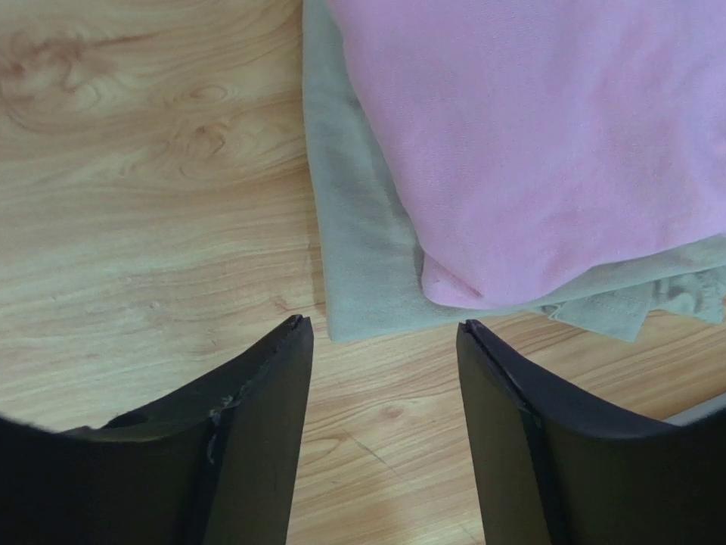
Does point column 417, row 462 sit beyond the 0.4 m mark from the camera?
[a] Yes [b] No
b
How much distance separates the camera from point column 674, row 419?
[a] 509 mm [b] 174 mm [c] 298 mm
c
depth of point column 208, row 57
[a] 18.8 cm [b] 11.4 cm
a
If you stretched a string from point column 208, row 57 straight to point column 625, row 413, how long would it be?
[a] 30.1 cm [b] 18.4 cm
b
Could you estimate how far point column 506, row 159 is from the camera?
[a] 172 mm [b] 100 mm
a
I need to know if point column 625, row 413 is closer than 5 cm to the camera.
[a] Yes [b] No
b
